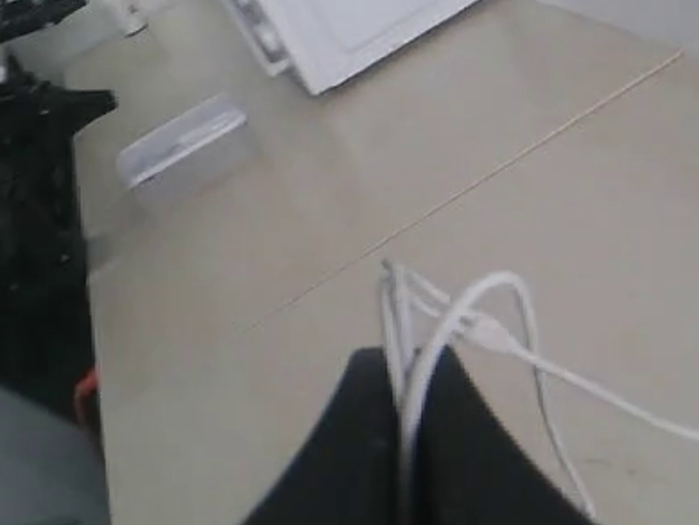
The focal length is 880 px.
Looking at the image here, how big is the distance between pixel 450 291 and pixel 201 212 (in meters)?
0.465

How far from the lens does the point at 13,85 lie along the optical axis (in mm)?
1077

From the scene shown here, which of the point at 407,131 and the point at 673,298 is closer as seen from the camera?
the point at 673,298

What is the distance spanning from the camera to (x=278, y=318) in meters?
0.899

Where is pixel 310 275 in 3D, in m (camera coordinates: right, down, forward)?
(-0.040, 0.013, 0.930)

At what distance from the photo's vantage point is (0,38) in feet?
5.234

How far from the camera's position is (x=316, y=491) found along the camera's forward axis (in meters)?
0.085

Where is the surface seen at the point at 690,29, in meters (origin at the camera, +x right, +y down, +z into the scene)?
(0.352, -0.239, 0.881)

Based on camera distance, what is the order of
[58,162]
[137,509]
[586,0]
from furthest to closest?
[58,162]
[586,0]
[137,509]

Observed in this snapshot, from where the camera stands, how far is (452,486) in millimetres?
84

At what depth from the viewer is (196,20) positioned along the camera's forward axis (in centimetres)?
189.2

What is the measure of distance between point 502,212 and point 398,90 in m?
0.374

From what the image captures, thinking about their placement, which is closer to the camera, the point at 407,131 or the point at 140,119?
the point at 407,131

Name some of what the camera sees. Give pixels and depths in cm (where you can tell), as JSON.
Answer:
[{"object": "small pale container", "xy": [181, 146], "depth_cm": 120.0}, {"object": "looped cable", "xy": [500, 298]}]

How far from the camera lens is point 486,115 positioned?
1011mm

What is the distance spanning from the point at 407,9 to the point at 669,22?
1.414 ft

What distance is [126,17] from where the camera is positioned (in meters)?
2.071

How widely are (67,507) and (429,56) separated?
2.934 ft
